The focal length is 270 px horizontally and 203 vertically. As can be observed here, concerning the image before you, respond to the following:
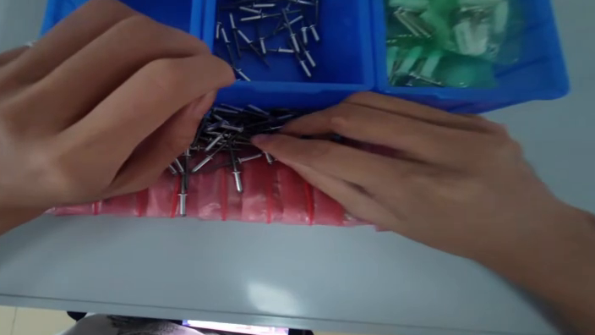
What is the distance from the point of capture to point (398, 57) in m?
0.204

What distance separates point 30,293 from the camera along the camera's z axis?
142 millimetres

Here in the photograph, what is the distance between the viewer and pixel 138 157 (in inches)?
3.82

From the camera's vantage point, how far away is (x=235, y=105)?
0.605 ft

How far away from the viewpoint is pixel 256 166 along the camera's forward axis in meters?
0.185

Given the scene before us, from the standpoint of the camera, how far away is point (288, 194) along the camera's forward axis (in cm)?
18.6

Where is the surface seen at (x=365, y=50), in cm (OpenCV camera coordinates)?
(3.6, -9.0, 17.9)

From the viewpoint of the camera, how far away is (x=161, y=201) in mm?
152

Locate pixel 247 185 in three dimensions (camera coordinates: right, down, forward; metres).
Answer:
(-0.030, 0.016, 0.178)

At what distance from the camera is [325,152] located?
13.6cm

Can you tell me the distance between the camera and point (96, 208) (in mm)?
139
